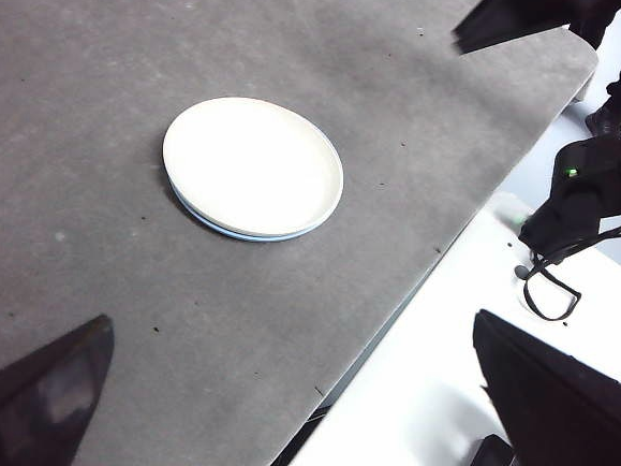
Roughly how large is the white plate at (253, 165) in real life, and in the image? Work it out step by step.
Real size ≈ 20.1 cm
Edges: (165, 170), (342, 170)
Apparent size = 342 - 165 = 177 px
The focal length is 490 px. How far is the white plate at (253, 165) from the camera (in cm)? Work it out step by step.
Distance = focal length * real size / apparent size = 490 * 20.1 / 177 = 55.6 cm
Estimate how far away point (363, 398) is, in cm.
45.5
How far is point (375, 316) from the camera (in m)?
0.50
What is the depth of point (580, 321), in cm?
55.1
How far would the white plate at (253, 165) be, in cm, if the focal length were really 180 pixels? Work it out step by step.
Distance = focal length * real size / apparent size = 180 * 20.1 / 177 = 20.4 cm
